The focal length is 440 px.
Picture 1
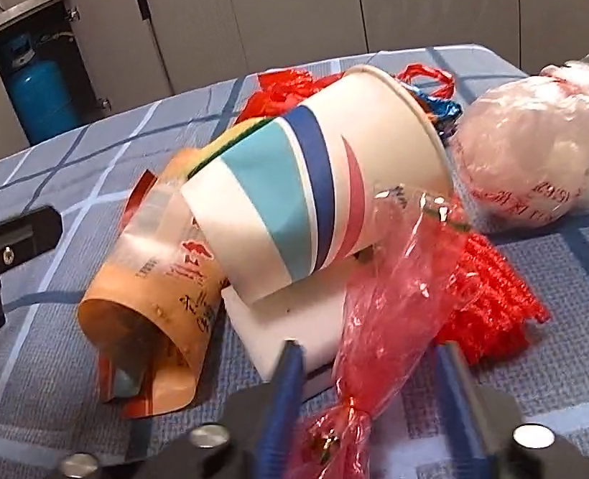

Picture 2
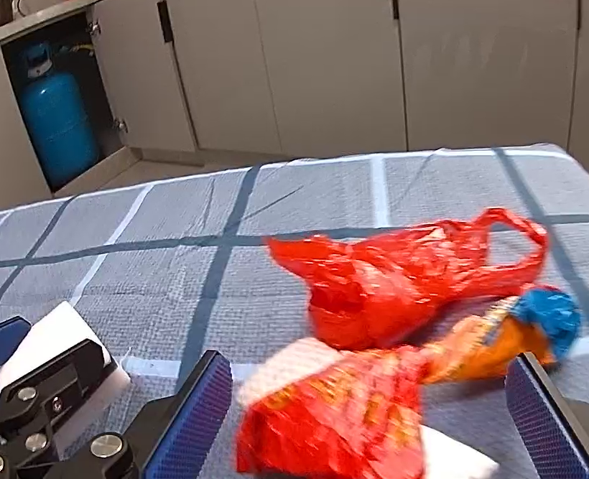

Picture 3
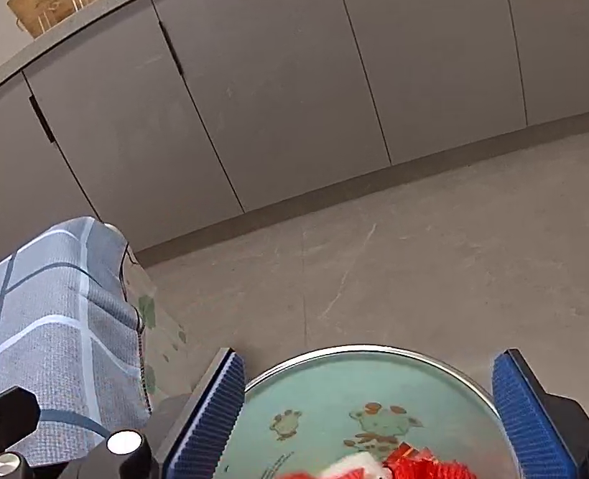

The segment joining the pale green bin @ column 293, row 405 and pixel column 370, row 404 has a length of 6.3 centimeters.
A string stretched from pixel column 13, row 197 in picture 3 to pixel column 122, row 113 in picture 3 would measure 49.6 centimeters.
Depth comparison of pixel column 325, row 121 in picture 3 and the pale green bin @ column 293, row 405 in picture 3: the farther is pixel column 325, row 121 in picture 3.
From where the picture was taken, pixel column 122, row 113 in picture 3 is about 106.9 centimeters away.
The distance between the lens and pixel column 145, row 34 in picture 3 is 95.8 centimeters.
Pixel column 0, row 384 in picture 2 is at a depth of 16.7 centimeters.
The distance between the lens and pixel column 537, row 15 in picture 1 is 86.9 centimeters.
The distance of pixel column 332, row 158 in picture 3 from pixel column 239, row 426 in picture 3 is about 92.3 centimeters.
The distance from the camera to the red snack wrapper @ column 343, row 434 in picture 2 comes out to 11.8 centimeters.
